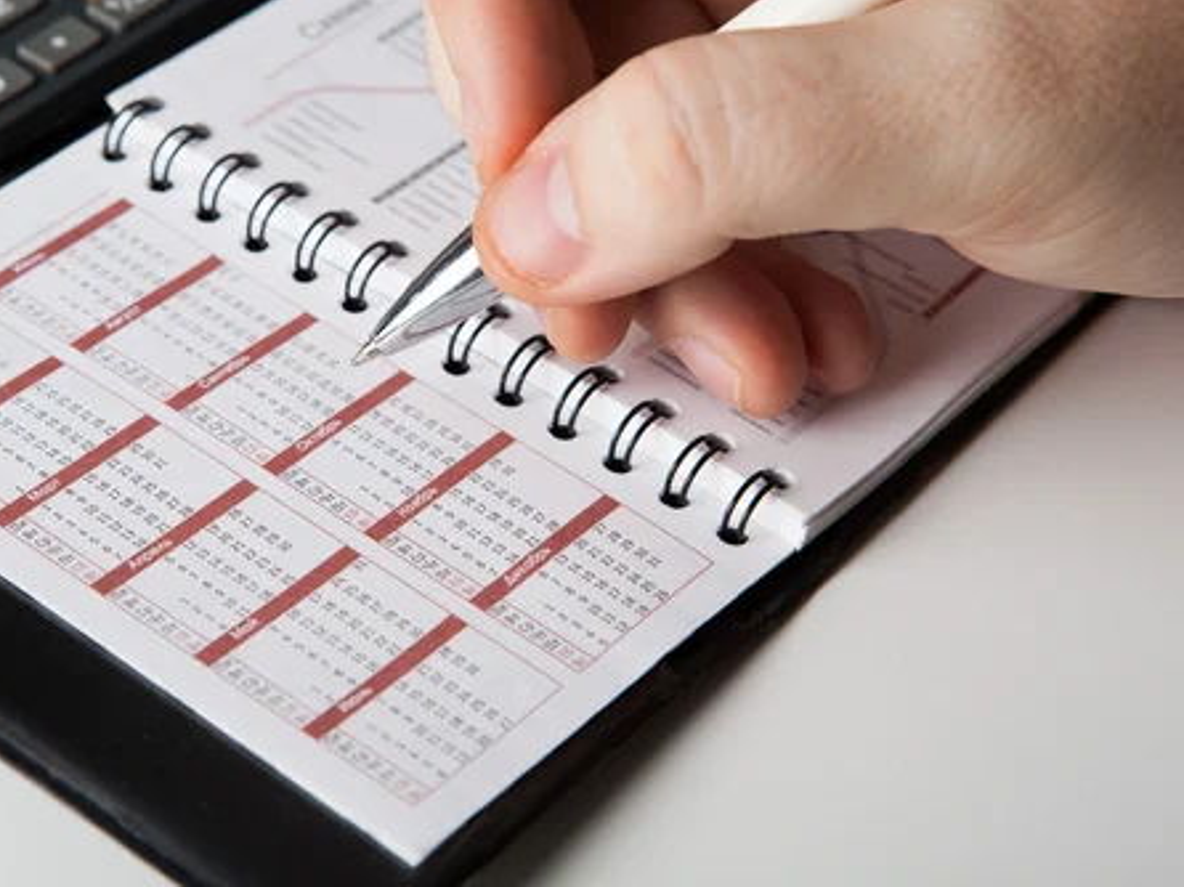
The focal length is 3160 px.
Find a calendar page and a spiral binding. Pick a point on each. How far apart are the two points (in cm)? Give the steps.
Calendar page: at (250, 492), depth ≈ 36.5 cm
Spiral binding: at (463, 333), depth ≈ 38.5 cm
Offset across the image ≈ 3.1 cm
Depth offset = 38.5 − 36.5 = 2.0 cm
Straight-line distance = √(offset across the image² + depth offset²) = √(3.1² + 2.0²) = 3.7 cm
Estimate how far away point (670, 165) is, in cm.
33.7
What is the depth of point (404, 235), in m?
0.398
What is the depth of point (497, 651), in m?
0.349
